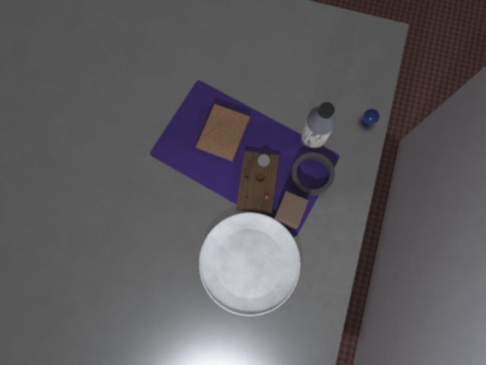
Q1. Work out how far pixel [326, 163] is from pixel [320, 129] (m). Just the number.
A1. 0.112

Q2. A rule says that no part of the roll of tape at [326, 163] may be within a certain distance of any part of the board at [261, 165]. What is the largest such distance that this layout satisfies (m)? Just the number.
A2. 0.032

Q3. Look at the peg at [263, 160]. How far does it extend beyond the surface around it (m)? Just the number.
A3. 0.009

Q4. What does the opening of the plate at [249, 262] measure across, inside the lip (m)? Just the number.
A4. 0.213

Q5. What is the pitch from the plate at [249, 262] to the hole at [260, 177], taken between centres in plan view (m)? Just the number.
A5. 0.193

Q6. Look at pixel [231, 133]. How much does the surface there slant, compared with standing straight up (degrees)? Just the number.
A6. 90

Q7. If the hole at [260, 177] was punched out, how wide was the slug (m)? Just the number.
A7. 0.022

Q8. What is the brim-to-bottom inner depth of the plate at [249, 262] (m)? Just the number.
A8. 0.018

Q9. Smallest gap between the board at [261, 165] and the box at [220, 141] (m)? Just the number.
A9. 0.018

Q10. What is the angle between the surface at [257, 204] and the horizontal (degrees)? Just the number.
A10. 0

